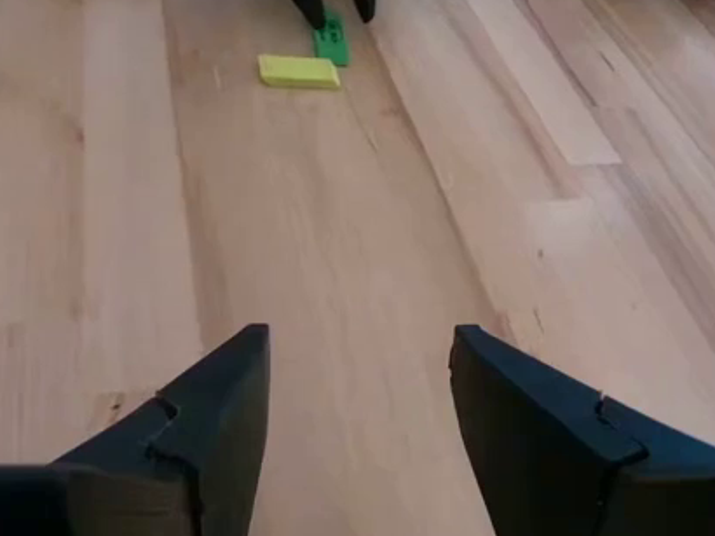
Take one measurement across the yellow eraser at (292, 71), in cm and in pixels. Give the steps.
Real span ≈ 4.6 cm
Opposite edges: (260, 70), (336, 73)
Apparent span = √((336 − 260)² + (73 − 70)²) = 76 px
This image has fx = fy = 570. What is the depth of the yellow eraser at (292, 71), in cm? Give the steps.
Distance from the camera = focal length × real span / apparent span = 570 × 4.6 / 76 = 34.5 cm
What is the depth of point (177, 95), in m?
0.314
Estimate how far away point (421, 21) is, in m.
0.405
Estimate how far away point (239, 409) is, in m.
0.078
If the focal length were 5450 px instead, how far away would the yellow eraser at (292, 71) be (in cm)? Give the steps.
Distance from the camera = focal length × real span / apparent span = 5450 × 4.6 / 76 = 329.9 cm
